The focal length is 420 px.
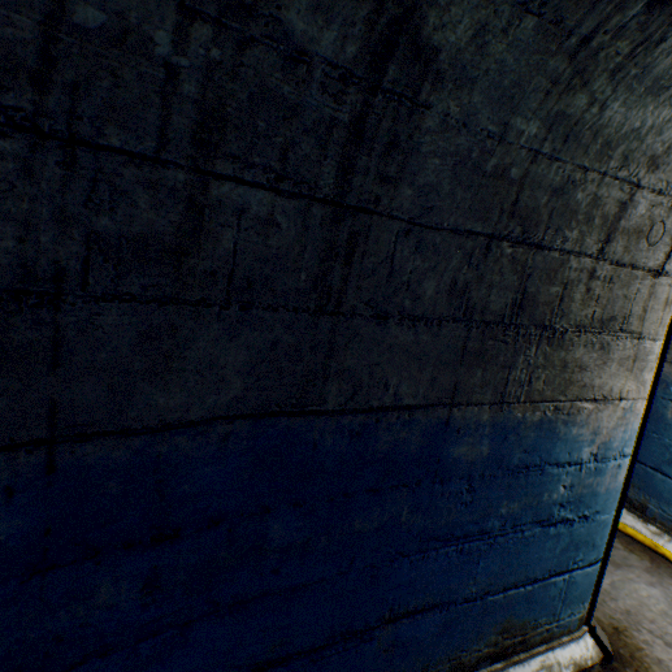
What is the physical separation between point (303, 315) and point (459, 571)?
1.48m

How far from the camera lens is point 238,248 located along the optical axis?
43.6 inches

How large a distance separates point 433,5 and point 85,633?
73.5 inches

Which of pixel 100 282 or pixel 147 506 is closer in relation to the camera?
pixel 100 282

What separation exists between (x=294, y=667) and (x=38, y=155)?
1.87 meters

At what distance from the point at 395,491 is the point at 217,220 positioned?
4.02ft

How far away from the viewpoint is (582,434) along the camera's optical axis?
213 centimetres

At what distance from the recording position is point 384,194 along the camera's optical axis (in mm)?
1269

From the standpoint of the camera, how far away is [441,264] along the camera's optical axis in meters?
1.48

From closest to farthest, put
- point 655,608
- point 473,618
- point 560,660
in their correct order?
1. point 473,618
2. point 560,660
3. point 655,608

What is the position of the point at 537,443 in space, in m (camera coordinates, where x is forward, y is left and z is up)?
(1.99, -0.94, -0.49)

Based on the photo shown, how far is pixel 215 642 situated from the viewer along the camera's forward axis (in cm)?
144

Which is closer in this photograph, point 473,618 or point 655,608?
point 473,618

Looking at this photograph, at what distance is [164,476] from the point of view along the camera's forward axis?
1173mm

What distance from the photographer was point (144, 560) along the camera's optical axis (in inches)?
47.7

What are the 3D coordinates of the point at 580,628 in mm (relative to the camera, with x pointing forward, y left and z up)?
(2608, -1437, -1707)

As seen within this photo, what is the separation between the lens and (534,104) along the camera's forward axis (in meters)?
1.29

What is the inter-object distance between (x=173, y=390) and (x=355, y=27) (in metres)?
1.04

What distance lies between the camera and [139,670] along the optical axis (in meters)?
1.30

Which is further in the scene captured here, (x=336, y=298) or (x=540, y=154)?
(x=540, y=154)

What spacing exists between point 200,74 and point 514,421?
5.77ft

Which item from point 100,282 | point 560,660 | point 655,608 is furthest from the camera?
point 655,608

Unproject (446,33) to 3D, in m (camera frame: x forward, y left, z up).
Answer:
(1.04, -0.29, 0.80)
